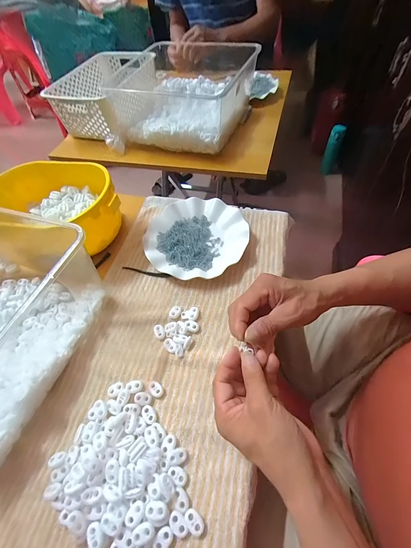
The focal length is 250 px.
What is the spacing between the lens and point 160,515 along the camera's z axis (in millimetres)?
248

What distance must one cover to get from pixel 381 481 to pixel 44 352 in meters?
0.417

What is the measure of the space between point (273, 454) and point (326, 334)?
23.6cm

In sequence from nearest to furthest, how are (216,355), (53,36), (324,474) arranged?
1. (324,474)
2. (216,355)
3. (53,36)

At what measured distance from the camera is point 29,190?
0.513 m

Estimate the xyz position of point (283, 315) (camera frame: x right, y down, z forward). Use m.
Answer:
(0.088, 0.048, 0.284)

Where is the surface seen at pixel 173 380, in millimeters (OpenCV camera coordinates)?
(-43, 143, 334)

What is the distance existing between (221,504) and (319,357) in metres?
0.242

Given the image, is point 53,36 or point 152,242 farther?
point 53,36

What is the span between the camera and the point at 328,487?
21.5cm

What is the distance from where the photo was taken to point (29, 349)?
352mm

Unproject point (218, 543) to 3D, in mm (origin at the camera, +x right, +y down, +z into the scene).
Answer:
(12, 265, 243)

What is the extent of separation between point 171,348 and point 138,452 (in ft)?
0.405

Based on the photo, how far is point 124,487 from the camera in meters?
0.265

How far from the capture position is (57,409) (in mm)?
326

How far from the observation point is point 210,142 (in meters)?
0.586

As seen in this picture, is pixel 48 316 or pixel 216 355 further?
pixel 48 316

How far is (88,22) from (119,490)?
163.0 cm

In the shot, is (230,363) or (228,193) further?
(228,193)

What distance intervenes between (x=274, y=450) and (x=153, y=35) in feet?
5.558

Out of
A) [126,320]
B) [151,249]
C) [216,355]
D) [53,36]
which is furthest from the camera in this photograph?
[53,36]

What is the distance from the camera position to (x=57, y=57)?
1.170 m

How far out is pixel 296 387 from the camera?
469 mm
